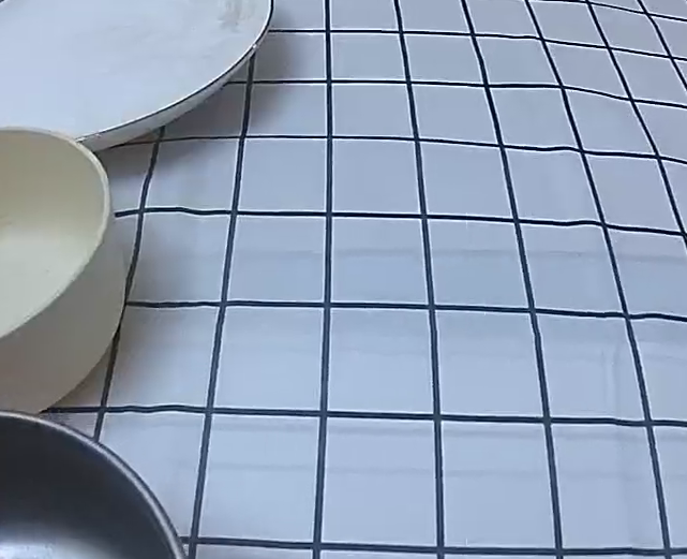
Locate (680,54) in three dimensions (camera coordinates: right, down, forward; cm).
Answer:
(19.4, -13.7, 42.0)

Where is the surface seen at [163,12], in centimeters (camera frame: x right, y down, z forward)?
(-9.3, -15.2, 42.1)

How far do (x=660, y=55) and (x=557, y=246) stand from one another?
18.0 centimetres

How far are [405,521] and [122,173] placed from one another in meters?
0.197

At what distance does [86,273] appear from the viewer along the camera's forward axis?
233mm

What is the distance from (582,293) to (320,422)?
0.381ft

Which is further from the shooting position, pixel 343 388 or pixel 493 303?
pixel 493 303

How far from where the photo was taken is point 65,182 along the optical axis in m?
0.283

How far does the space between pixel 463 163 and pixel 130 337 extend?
0.161m

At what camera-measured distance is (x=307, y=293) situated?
0.977 feet

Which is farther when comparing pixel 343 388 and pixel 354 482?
pixel 343 388

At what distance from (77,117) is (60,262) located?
0.325 feet

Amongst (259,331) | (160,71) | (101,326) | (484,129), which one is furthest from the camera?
(160,71)

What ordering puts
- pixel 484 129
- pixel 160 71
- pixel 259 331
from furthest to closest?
pixel 160 71
pixel 484 129
pixel 259 331

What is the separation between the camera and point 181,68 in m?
0.394

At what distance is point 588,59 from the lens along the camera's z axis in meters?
0.408

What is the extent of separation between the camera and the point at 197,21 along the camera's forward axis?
1.344ft

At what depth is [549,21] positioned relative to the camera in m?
0.431

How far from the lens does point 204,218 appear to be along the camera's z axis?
1.062 feet

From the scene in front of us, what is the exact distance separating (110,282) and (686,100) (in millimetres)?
307

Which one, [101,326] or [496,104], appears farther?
[496,104]

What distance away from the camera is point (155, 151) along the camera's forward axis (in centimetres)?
35.2

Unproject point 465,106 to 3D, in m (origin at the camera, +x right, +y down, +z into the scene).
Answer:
(0.059, -0.083, 0.373)
